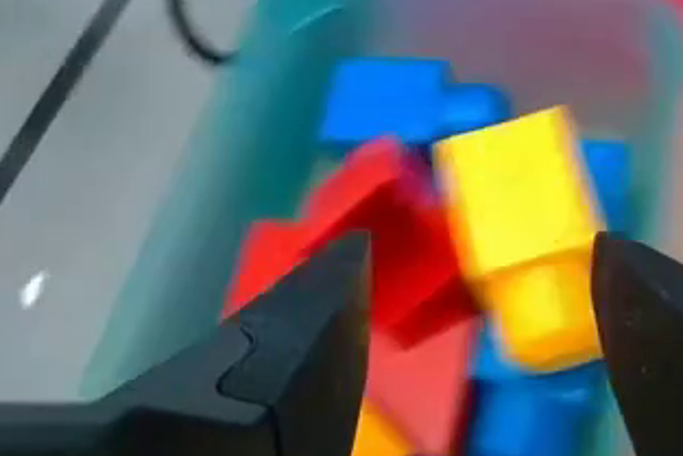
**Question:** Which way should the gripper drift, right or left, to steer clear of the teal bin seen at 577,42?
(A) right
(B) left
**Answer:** B

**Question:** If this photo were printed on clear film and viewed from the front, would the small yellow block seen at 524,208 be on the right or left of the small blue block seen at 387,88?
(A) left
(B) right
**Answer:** B

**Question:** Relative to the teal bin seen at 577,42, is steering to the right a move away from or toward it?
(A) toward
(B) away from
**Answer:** A

